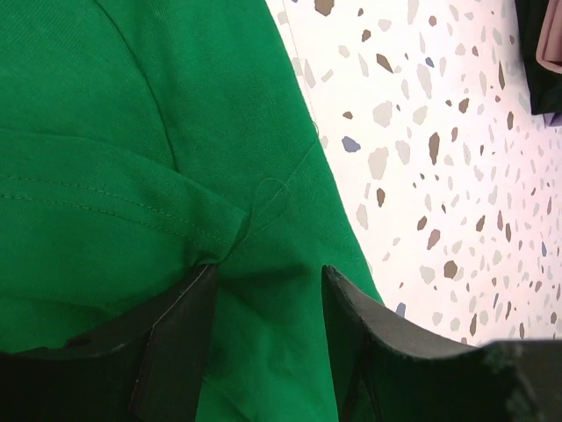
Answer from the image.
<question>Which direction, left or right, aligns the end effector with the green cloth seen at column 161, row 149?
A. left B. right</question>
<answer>A. left</answer>
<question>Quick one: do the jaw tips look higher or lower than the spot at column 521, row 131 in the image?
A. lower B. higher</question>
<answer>A. lower</answer>
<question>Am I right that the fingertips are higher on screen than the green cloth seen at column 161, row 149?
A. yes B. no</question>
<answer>B. no</answer>
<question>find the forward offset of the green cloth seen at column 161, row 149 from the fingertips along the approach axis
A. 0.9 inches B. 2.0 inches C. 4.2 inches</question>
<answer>A. 0.9 inches</answer>
